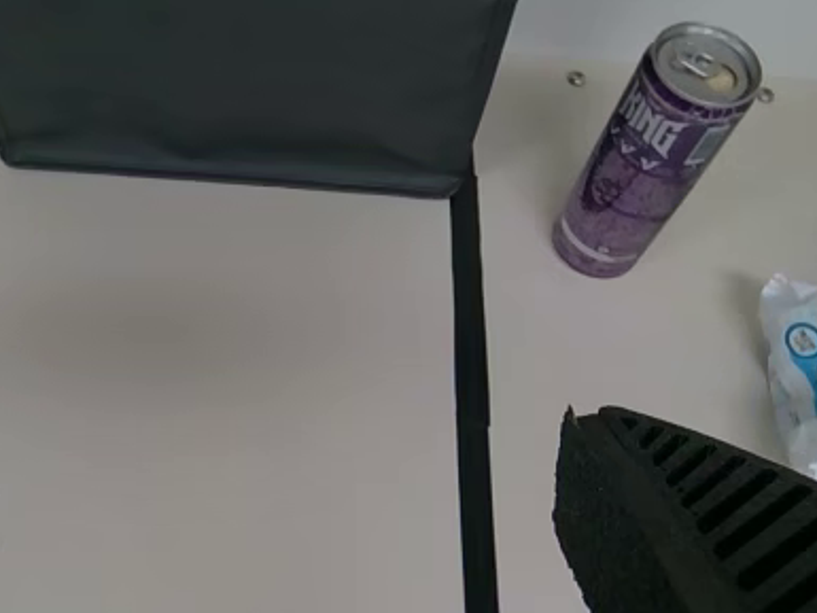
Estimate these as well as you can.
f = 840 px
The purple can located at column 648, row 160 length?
154 millimeters
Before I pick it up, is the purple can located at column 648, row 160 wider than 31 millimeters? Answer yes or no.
yes
